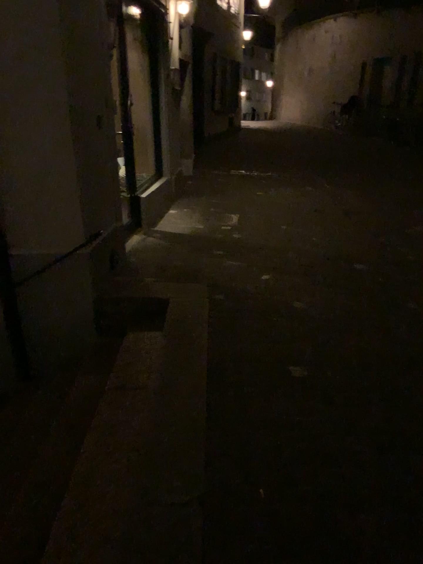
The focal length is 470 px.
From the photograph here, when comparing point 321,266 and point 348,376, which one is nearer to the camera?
point 348,376

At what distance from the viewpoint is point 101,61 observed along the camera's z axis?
361 centimetres

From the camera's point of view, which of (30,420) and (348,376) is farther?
(30,420)

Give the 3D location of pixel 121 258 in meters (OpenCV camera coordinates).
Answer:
(-0.82, -0.17, 4.26)

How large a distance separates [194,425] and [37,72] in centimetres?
238

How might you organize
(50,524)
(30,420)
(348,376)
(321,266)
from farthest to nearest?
(321,266)
(30,420)
(348,376)
(50,524)

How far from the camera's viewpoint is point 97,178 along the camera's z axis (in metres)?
3.62

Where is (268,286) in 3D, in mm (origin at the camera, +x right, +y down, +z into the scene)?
(466, 85, 3732)

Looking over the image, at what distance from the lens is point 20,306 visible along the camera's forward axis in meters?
3.53

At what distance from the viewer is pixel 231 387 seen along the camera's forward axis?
240cm

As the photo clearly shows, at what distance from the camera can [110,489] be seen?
1.98m

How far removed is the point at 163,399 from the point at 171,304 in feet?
3.84

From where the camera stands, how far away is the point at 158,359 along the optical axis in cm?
286

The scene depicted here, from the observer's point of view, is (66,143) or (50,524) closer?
(50,524)

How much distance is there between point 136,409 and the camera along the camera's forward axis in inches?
95.8

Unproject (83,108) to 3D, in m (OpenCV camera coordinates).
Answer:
(-0.89, -1.18, 3.28)

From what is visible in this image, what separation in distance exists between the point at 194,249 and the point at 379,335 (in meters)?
2.18

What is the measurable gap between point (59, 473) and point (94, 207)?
2.01 m

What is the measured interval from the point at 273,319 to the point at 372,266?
154 cm

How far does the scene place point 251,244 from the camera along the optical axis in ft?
15.9

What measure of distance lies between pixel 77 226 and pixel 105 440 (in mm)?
1639

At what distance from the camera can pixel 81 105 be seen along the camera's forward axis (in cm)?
325

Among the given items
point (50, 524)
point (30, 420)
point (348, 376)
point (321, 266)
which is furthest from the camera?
point (321, 266)
